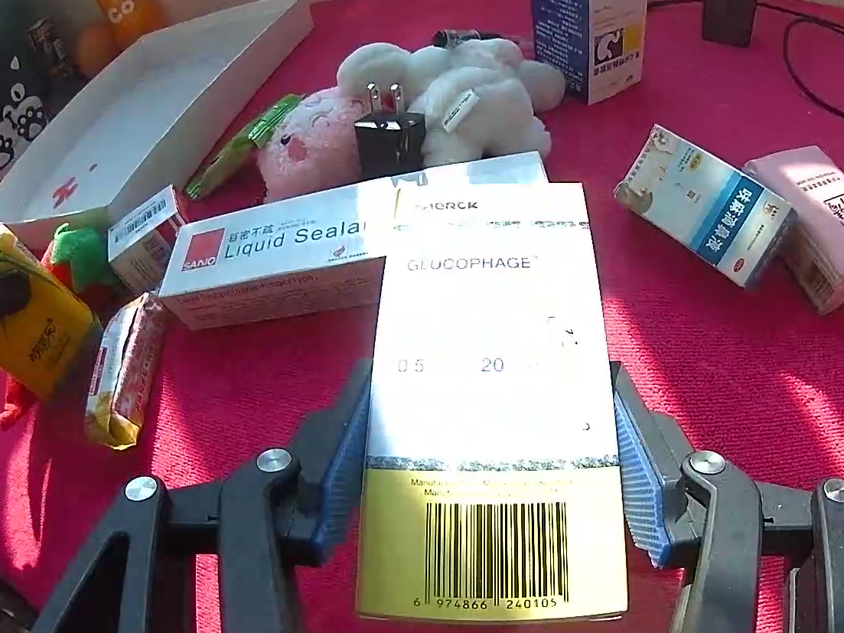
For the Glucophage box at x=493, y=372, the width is 5 centimetres.
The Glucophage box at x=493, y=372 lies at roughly 10 centimetres from the camera.
